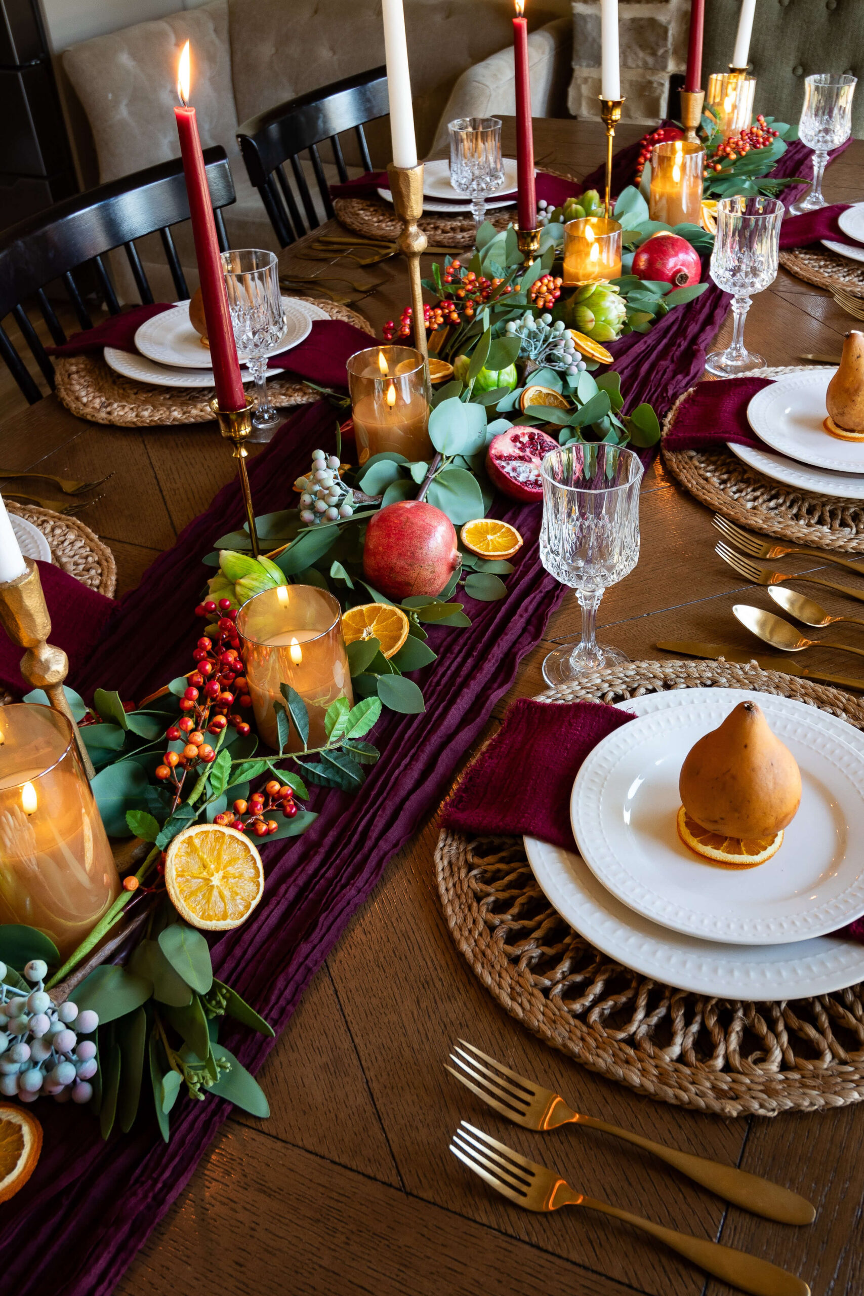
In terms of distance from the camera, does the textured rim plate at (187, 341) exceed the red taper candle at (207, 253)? Yes
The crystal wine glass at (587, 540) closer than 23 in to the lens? No
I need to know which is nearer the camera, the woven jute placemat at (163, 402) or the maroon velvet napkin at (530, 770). The maroon velvet napkin
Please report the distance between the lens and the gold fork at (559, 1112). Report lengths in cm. 87.3 cm
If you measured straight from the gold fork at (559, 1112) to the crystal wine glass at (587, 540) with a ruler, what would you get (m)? 0.433 m
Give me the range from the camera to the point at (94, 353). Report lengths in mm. 1704 mm
